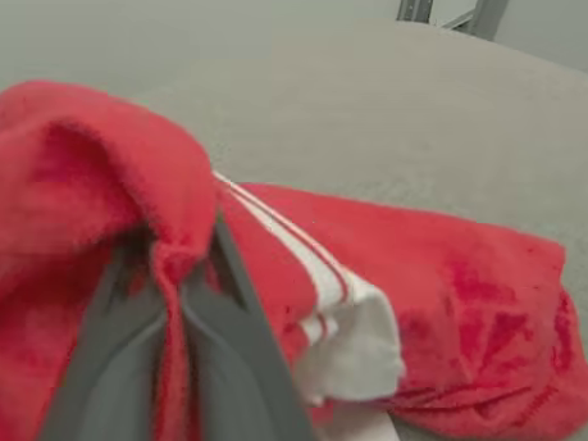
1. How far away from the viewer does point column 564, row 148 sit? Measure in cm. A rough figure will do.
~43 cm
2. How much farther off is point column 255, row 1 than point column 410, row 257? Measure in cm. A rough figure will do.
~68 cm
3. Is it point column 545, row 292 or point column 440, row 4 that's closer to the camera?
point column 545, row 292
